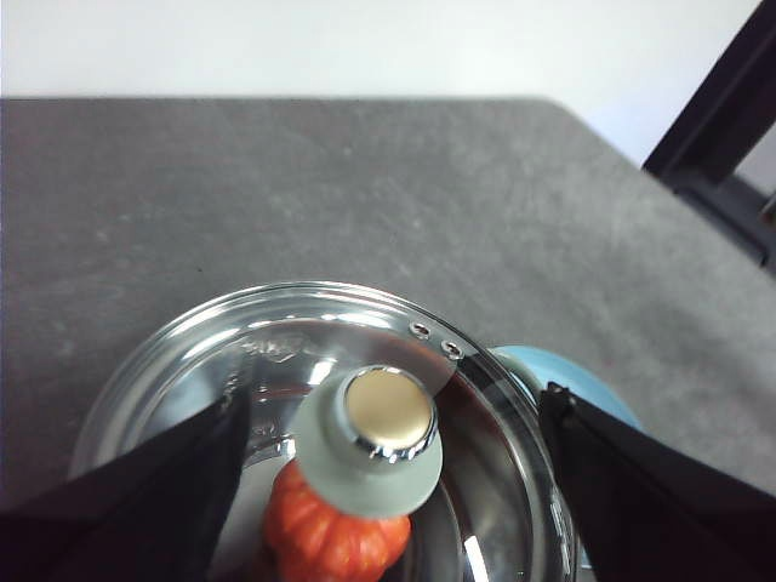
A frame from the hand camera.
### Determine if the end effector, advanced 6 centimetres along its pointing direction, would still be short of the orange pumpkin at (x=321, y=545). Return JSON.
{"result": true}

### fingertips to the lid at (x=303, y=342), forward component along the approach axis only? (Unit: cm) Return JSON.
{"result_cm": 20.3}

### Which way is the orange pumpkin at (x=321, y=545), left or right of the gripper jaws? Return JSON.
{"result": "left"}

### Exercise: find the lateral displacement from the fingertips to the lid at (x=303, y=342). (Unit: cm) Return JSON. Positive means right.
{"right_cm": -6.0}

